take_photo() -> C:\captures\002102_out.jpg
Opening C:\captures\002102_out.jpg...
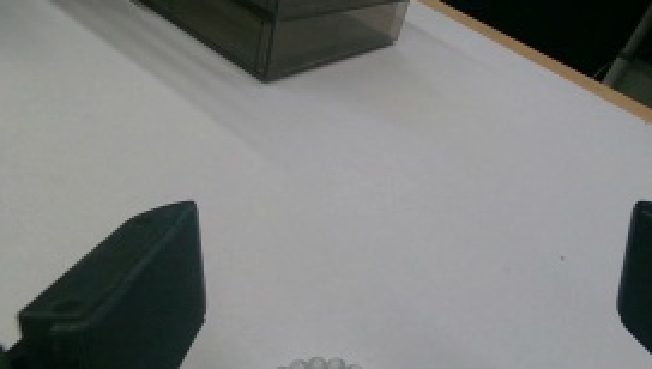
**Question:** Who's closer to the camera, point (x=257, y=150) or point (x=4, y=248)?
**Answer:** point (x=4, y=248)

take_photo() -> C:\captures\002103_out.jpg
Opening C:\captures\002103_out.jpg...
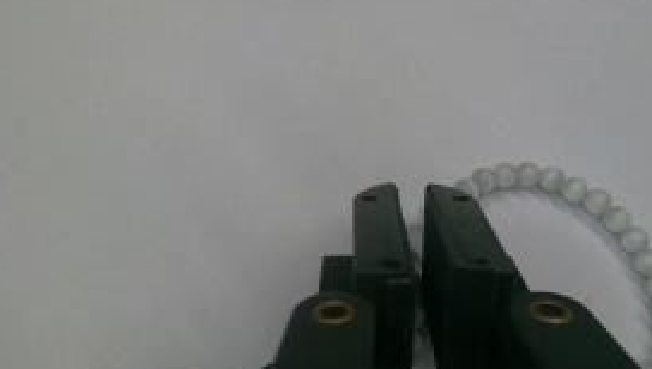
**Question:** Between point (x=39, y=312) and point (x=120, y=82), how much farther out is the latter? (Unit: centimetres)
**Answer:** 3

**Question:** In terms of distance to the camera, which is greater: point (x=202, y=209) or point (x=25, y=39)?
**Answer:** point (x=25, y=39)

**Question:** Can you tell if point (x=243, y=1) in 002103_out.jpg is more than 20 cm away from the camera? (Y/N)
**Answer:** N

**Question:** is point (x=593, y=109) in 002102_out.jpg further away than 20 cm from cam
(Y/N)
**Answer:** Y

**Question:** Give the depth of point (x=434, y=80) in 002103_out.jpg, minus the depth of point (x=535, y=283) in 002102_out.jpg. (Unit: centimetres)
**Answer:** -7

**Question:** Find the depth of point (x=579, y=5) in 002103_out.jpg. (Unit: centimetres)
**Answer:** 15

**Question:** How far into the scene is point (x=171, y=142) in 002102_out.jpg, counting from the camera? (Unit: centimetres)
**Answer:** 23

